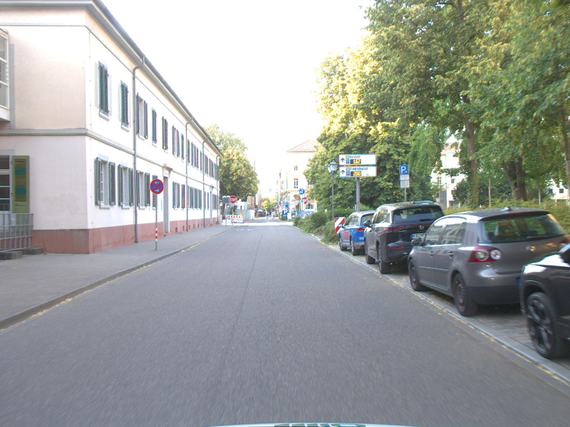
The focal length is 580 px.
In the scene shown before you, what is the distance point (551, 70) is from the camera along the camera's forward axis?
1220 centimetres

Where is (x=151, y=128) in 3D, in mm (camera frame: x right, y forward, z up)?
(-7062, 30374, 4276)

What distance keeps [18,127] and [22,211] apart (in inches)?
108

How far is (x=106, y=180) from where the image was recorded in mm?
22534

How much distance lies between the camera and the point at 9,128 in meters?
19.7

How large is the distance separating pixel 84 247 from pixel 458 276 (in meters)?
14.6

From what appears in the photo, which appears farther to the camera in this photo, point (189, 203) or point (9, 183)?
point (189, 203)

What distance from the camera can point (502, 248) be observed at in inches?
315

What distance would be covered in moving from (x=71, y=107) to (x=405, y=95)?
11498 millimetres

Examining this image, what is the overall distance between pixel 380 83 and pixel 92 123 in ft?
35.2

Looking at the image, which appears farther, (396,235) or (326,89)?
(326,89)

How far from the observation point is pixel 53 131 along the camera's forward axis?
1974cm

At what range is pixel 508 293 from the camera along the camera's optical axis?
7925mm

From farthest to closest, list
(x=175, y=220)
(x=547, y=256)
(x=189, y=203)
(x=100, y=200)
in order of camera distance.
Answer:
1. (x=189, y=203)
2. (x=175, y=220)
3. (x=100, y=200)
4. (x=547, y=256)

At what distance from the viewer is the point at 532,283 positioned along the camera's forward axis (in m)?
6.19

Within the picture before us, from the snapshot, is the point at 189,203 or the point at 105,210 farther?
the point at 189,203

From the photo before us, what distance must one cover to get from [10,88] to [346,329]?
16792 mm

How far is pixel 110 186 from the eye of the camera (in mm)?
22689

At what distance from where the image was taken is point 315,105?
203ft

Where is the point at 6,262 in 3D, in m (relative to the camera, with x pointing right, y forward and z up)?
(-7.76, 16.13, -1.30)

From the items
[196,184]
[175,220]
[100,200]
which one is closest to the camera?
[100,200]

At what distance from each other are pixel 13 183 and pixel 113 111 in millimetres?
5121

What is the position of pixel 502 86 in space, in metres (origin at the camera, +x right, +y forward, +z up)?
(5.70, 14.99, 3.18)
